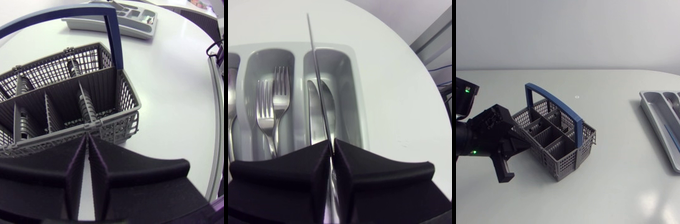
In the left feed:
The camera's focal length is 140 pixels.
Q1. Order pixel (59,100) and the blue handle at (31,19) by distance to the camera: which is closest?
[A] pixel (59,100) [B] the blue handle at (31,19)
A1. B

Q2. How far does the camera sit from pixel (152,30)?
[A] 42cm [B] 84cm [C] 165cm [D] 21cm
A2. A

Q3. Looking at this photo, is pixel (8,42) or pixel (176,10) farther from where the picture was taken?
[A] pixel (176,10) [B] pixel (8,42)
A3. A

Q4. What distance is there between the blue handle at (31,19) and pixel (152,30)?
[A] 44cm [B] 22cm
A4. A

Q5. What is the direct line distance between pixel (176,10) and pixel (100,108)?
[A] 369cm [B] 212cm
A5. B

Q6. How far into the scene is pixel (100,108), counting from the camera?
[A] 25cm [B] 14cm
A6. A

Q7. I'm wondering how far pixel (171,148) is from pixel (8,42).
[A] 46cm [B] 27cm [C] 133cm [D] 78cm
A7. D

